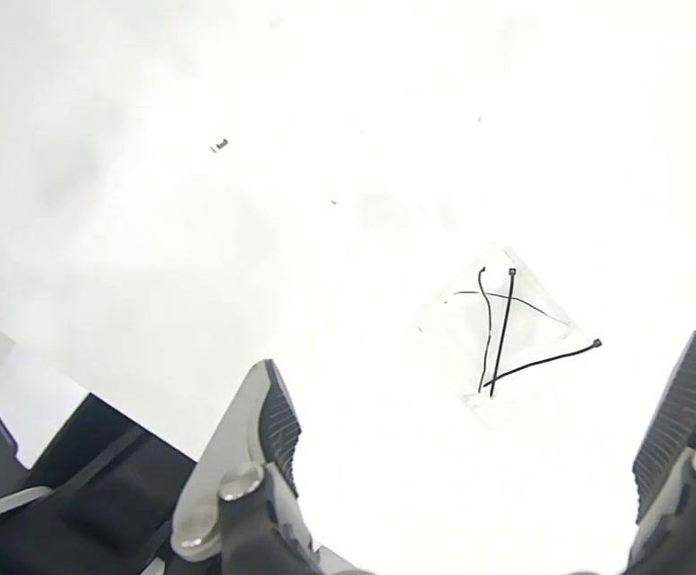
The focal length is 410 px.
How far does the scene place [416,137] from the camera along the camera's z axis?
0.274m

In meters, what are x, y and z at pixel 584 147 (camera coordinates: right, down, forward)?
(0.155, -0.094, 0.242)

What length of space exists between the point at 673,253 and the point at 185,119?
0.339 m

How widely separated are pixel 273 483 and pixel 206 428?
28.9 centimetres

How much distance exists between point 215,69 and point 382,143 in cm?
10.9

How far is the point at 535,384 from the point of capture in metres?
0.278

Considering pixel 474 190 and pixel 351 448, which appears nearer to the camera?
pixel 474 190

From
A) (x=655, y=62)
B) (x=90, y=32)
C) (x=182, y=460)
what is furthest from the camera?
(x=182, y=460)

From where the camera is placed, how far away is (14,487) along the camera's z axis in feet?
2.655

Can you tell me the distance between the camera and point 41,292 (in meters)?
0.364

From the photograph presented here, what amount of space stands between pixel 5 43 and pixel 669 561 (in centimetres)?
42.0

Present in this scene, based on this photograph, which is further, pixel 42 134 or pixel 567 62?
pixel 42 134

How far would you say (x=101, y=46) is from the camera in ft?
1.049

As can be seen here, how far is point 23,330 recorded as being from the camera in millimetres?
373

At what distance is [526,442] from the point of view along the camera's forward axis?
0.942 ft

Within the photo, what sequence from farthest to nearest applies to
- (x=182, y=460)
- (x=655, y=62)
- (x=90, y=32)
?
(x=182, y=460)
(x=90, y=32)
(x=655, y=62)

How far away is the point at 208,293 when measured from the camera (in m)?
0.334

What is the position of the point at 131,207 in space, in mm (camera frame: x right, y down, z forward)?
(-134, -50, 336)

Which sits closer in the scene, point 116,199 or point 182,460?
point 116,199

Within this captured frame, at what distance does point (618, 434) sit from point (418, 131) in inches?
10.73

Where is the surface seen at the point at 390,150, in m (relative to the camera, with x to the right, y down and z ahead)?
(0.032, -0.090, 0.281)

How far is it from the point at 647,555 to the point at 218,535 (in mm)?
81

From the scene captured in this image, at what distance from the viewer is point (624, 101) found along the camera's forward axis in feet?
0.756
